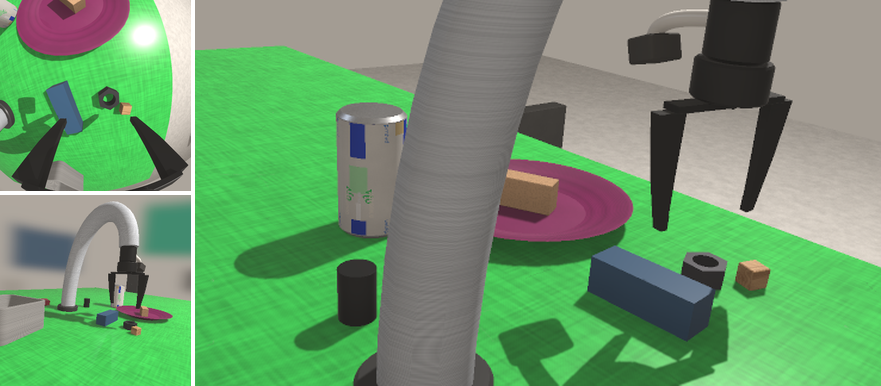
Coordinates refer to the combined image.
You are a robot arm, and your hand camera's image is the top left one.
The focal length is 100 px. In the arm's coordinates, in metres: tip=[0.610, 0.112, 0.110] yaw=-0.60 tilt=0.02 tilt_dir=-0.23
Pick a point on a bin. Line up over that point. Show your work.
Bin: at (64, 177)
Going straight down, the gripper lands at: (95, 101)
Offset right in the image ≈ -0.100 m
Offset up in the image ≈ -0.237 m
Image right, in the arm's axes = (cos(yaw), sin(yaw)) = (cos(-0.60), sin(-0.60)) = (0.825, -0.565)
Image up, in the arm's axes = (-sin(yaw), cos(yaw)) = (0.565, 0.825)
Move = offset right × image right + offset up × image up = -0.100 × (0.825, -0.565) + (-0.237) × (0.565, 0.825) = (-0.216, -0.139) m
New position = tip + move = (0.610, 0.112) + (-0.216, -0.139) = (0.394, -0.027) m
Length of the move = √((-0.216)² + (-0.139)²) = 0.257 m
Lined up before the move (within 0.02 m)? 0.257 ≥ 0.02, so no
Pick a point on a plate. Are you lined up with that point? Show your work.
Plate: at (68, 27)
Going straight down, the gripper lands at: (95, 101)
Offset right in the image ≈ -0.050 m
Offset up in the image ≈ 0.156 m
Image right, in the arm's axes = (cos(yaw), sin(yaw)) = (cos(-0.60), sin(-0.60)) = (0.825, -0.565)
Image up, in the arm's axes = (-sin(yaw), cos(yaw)) = (0.565, 0.825)
Move = offset right × image right + offset up × image up = -0.050 × (0.825, -0.565) + 0.156 × (0.565, 0.825) = (0.047, 0.157) m
New position = tip + move = (0.610, 0.112) + (0.047, 0.157) = (0.657, 0.269) m
Length of the move = √(0.047² + 0.157²) = 0.164 m
Lined up (within 0.02 m)? 0.164 ≥ 0.02, so no
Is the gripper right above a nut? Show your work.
Nut: at (110, 103)
Going straight down, the gripper lands at: (95, 101)
Offset right in the image ≈ 0.030 m
Offset up in the image ≈ 0.000 m
Image right, in the arm's axes = (cos(yaw), sin(yaw)) = (cos(-0.60), sin(-0.60)) = (0.825, -0.565)
Image up, in the arm's axes = (-sin(yaw), cos(yaw)) = (0.565, 0.825)
Move = offset right × image right + offset up × image up = 0.030 × (0.825, -0.565) + 0.000 × (0.565, 0.825) = (0.025, -0.017) m
New position = tip + move = (0.610, 0.112) + (0.025, -0.017) = (0.635, 0.095) m
Length of the move = √(0.025² + (-0.017)²) = 0.030 m
Lined up (within 0.02 m)? 0.030 ≥ 0.02, so no
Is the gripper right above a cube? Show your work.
Cube: at (125, 108)
Going straight down, the gripper lands at: (95, 101)
Offset right in the image ≈ 0.061 m
Offset up in the image ≈ -0.009 m
Image right, in the arm's axes = (cos(yaw), sin(yaw)) = (cos(-0.60), sin(-0.60)) = (0.825, -0.565)
Image up, in the arm's axes = (-sin(yaw), cos(yaw)) = (0.565, 0.825)
Move = offset right × image right + offset up × image up = 0.061 × (0.825, -0.565) + (-0.009) × (0.565, 0.825) = (0.045, -0.042) m
New position = tip + move = (0.610, 0.112) + (0.045, -0.042) = (0.655, 0.070) m
Length of the move = √(0.045² + (-0.042)²) = 0.062 m
Lined up (within 0.02 m)? 0.062 ≥ 0.02, so no
